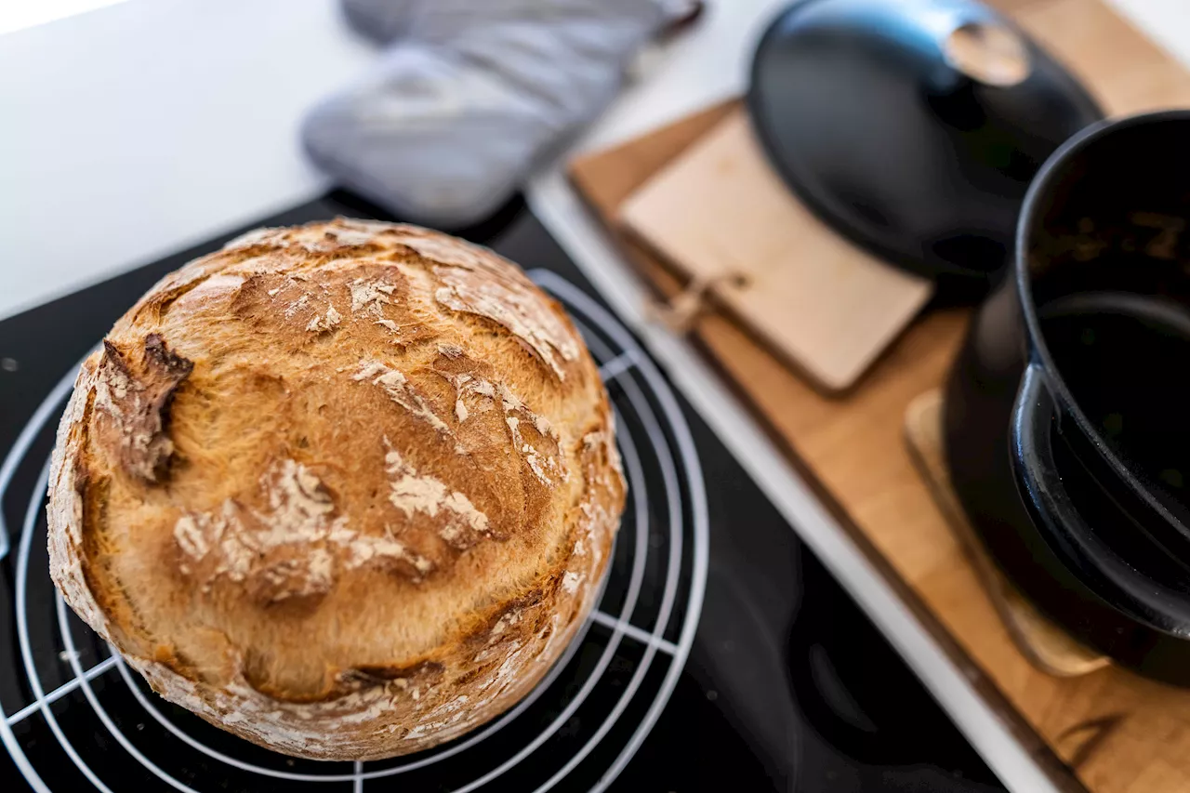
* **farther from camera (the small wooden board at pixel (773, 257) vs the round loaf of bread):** small wooden board
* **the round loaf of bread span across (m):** 0.211
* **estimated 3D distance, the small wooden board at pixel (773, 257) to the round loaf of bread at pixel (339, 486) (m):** 0.307
